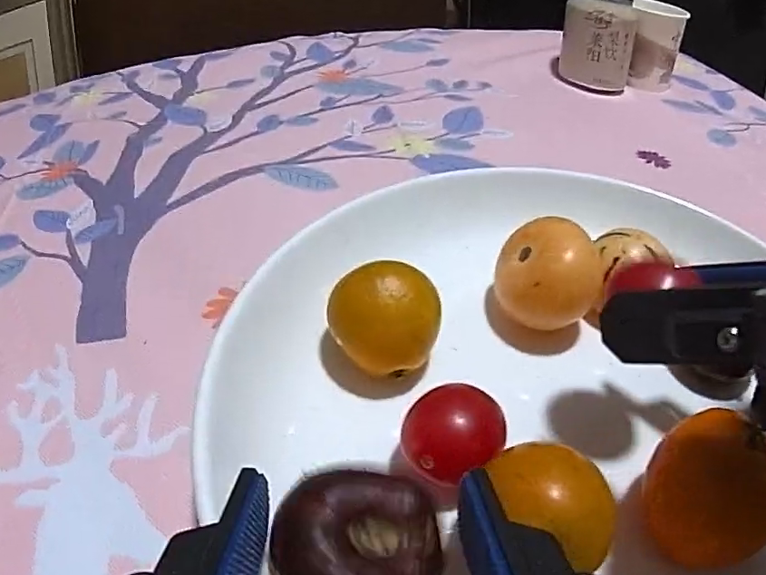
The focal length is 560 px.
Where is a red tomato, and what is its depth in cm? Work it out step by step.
Location: (452, 431)
Opposite edges: (409, 463), (493, 400)
Size in the image = √((493 - 409)² + (463 - 400)²) = 105 px
True size ≈ 2.9 cm
Depth = focal length × true size / size in the image = 560 × 2.9 / 105 = 15.5 cm
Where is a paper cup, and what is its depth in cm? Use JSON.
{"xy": [659, 22], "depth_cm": 38.8}
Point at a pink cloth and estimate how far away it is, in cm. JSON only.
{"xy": [54, 263], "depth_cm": 24.8}
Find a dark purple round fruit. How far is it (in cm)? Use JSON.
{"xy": [357, 562], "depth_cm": 11.2}
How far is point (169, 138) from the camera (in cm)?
34.2
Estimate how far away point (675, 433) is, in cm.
13.6
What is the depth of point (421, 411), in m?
0.150
